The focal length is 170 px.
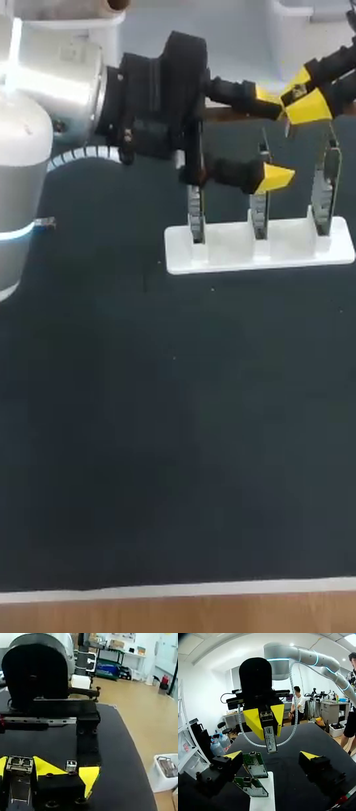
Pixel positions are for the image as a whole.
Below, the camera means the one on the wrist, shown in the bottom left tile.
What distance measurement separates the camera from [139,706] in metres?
2.87

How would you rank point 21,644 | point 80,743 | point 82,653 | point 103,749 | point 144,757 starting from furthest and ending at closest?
point 82,653 > point 144,757 > point 103,749 > point 80,743 > point 21,644

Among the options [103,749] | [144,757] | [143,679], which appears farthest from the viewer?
[143,679]

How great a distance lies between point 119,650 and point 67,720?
4.00 m

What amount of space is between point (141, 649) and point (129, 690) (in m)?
1.46

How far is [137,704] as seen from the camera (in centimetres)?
293.6

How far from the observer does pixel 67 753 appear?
1.544 ft

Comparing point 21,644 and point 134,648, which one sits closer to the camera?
point 21,644

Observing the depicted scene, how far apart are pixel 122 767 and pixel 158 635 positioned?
470.9cm

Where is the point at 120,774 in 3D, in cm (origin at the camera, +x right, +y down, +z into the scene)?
(9.6, 14.7, 44.6)

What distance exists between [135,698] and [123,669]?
1.15 m

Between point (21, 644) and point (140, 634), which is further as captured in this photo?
point (140, 634)

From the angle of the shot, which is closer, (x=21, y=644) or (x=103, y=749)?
(x=21, y=644)

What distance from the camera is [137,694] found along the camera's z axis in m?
3.35

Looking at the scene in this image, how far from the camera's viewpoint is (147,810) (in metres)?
0.36

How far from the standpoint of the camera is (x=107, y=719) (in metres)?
0.68

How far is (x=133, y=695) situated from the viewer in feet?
10.73

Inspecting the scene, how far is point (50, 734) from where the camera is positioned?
0.52m

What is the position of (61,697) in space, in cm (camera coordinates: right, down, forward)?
(-3.2, -2.8, 18.5)

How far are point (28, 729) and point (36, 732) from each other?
1.105ft

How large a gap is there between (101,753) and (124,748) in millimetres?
93

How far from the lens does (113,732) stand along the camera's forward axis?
0.61m

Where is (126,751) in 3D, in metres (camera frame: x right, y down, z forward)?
(0.130, 0.098, 0.539)
